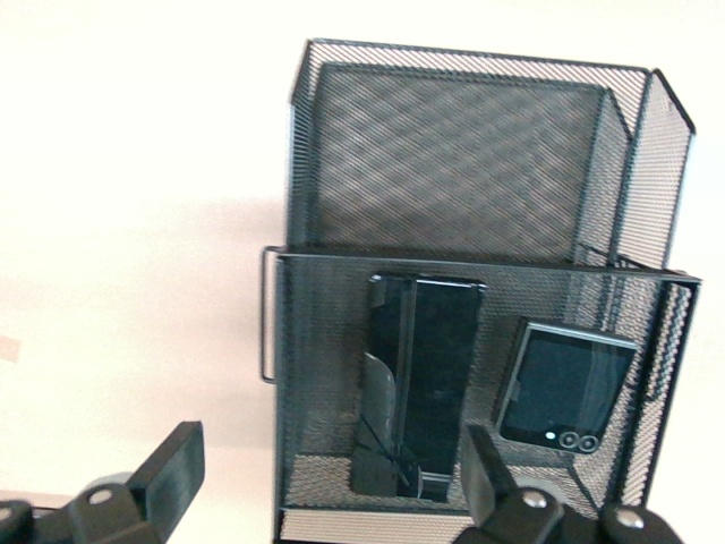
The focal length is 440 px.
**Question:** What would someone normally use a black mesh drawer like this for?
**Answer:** It is normally used for storing and organizing small items.

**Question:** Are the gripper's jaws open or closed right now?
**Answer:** The gripper is open.

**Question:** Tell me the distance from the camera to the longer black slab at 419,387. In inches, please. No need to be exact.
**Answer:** 11

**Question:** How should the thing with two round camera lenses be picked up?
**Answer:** Gently, by its edges.

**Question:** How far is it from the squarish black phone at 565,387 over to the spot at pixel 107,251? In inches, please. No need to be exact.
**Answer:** 15

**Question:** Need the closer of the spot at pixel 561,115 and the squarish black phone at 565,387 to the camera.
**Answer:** squarish black phone at 565,387

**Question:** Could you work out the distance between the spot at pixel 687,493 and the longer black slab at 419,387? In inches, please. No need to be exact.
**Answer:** 16

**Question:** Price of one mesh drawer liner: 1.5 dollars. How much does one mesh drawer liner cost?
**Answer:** One mesh drawer liner costs 1.5 dollars.

